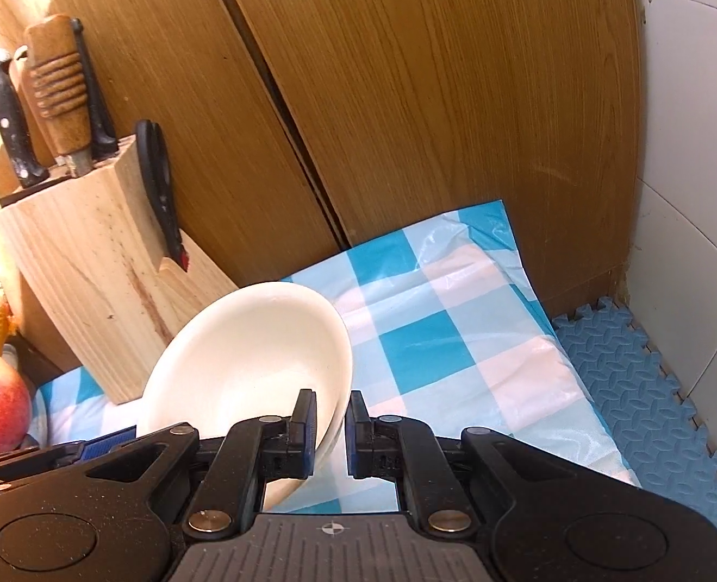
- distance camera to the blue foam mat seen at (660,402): 431 mm.
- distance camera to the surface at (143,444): 77 mm.
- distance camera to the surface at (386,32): 252 mm.
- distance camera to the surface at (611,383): 479 mm.
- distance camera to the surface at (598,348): 518 mm.
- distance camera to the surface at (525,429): 216 mm.
